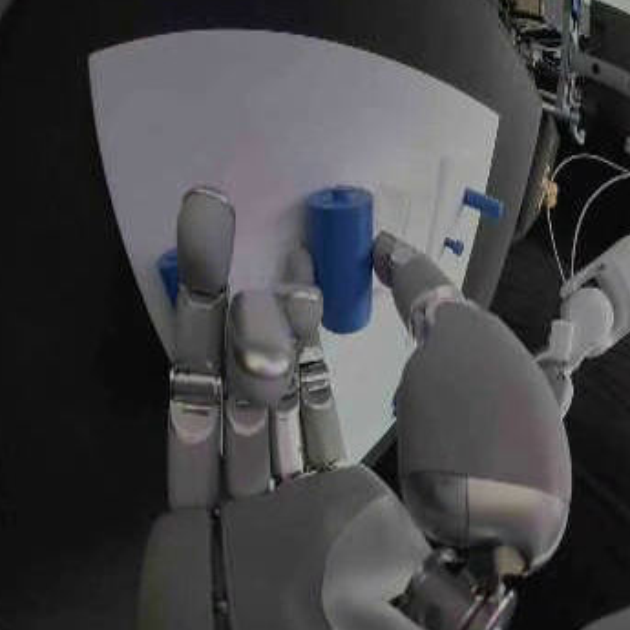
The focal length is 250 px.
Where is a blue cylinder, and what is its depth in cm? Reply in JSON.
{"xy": [342, 254], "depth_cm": 11.2}
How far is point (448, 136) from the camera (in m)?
0.177
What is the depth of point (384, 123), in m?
0.130
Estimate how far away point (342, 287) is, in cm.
12.1
